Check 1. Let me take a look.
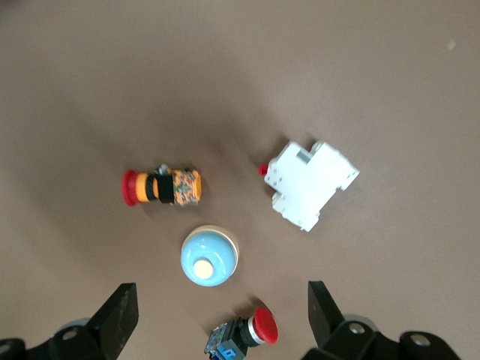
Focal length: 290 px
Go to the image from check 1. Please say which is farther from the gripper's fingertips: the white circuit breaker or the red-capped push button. The red-capped push button
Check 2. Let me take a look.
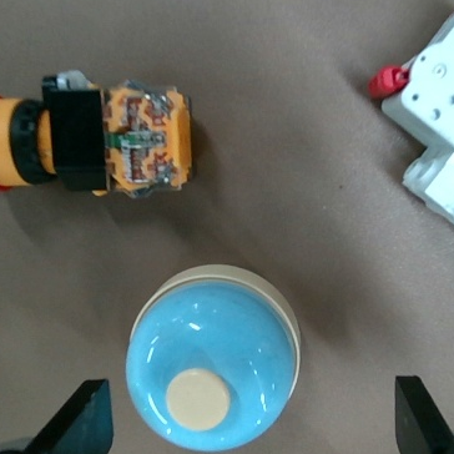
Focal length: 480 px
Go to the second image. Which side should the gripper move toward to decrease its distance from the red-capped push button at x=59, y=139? Left
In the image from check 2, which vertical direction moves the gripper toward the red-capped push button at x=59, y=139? Up
